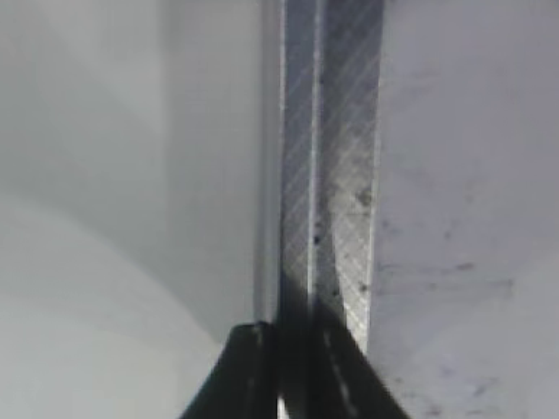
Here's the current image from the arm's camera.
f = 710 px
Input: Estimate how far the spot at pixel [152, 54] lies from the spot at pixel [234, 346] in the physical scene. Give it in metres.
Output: 0.045 m.
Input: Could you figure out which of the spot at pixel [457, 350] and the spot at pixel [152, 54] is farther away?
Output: The spot at pixel [457, 350].
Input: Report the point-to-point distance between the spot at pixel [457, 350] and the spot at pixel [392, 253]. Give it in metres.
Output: 0.023 m.
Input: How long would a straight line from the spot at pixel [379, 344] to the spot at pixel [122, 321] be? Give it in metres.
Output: 0.043 m.
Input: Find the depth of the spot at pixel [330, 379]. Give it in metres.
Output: 0.097 m.
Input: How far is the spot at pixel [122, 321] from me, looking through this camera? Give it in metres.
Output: 0.116 m.
